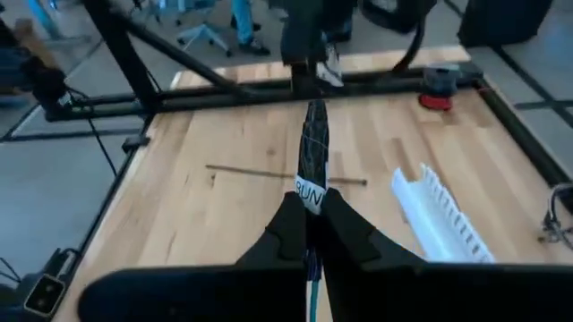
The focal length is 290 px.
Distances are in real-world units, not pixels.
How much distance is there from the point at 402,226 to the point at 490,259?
4.28 inches

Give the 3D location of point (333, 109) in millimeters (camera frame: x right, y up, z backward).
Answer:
(102, 105, -616)

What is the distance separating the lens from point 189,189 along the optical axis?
0.51 m

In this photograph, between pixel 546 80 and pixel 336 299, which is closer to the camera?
pixel 336 299

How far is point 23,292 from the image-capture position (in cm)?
35.7

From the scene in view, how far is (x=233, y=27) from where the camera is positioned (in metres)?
2.81

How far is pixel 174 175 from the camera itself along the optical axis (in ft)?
1.77

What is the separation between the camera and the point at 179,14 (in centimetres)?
320.4

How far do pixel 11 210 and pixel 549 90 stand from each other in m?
3.27

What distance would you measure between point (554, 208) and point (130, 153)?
714 millimetres

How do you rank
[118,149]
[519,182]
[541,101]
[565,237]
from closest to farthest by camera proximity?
[565,237], [519,182], [118,149], [541,101]

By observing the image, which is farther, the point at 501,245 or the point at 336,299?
the point at 501,245

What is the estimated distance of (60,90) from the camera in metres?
0.67

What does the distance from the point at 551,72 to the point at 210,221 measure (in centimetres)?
248.3

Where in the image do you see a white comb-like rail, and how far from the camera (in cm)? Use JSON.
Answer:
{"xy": [439, 219], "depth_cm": 41.2}

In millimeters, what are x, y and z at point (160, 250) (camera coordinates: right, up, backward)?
(-189, -140, -435)

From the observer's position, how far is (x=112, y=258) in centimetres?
43.6

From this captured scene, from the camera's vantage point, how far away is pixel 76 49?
293.0 cm
